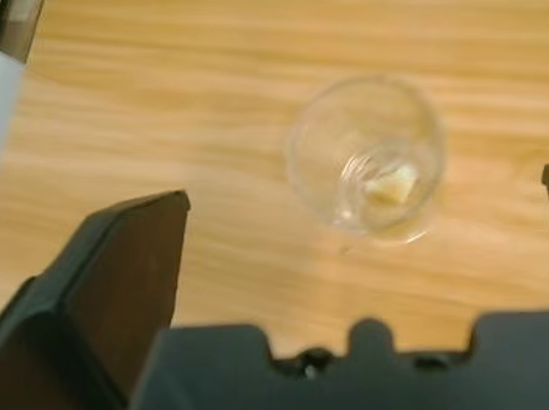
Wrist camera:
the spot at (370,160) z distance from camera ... 29.4 cm.
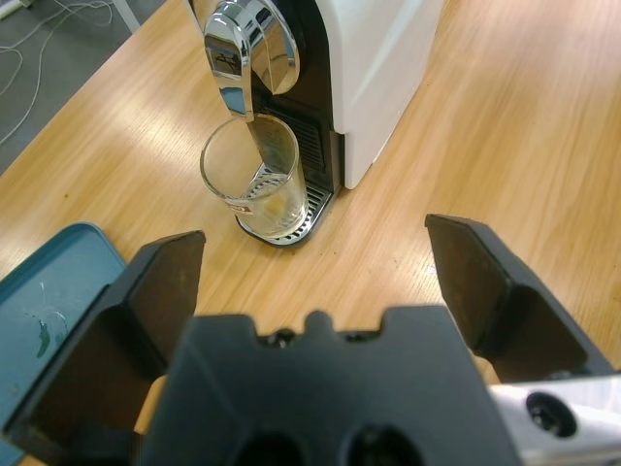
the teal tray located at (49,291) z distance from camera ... 30.3 cm.
